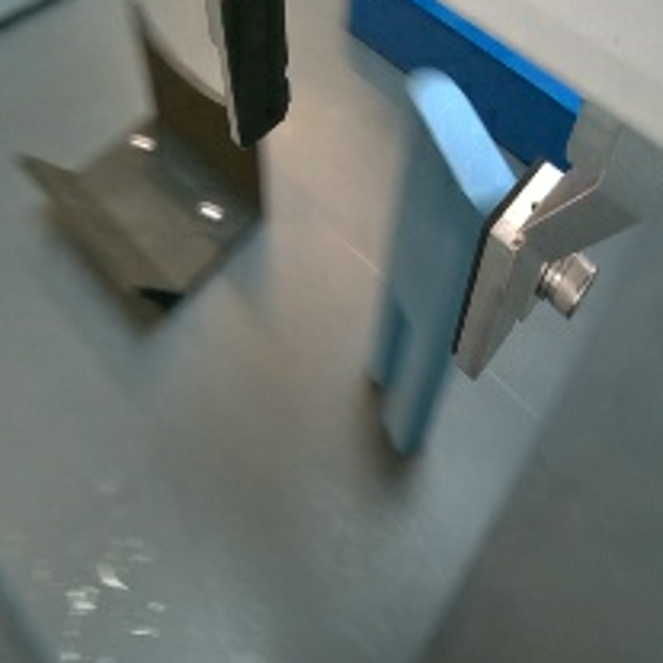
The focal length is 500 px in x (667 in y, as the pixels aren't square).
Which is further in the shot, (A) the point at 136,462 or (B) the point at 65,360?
(B) the point at 65,360

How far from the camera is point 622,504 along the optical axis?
0.255 metres

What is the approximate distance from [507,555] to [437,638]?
0.046 metres

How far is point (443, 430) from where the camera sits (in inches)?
11.56

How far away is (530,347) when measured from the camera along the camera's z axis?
321 mm

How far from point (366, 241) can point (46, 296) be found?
21.2 cm

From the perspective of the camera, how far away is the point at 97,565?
0.828 feet

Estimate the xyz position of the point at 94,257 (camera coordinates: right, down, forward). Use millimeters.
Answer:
(-158, -37, 332)

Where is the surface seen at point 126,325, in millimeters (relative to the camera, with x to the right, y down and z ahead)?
(-128, -3, 312)

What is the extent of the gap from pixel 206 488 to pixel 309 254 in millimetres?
136

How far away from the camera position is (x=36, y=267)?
326 mm

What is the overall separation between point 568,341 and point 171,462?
0.828 feet

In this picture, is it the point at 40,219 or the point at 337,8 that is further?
the point at 337,8

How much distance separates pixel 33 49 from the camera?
421mm

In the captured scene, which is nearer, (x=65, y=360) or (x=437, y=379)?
(x=437, y=379)

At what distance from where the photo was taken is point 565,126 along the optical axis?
35.6cm

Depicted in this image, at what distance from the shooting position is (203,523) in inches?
10.38

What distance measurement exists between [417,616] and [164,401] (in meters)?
0.164

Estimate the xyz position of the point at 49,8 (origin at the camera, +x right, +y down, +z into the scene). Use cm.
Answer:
(-25.7, -22.2, 44.7)

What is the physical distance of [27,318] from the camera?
31.0 centimetres

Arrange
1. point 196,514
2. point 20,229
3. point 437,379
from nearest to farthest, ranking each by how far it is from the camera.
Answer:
point 437,379, point 196,514, point 20,229

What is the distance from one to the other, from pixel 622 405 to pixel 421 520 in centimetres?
12.5

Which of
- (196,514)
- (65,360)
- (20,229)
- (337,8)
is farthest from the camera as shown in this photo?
(337,8)
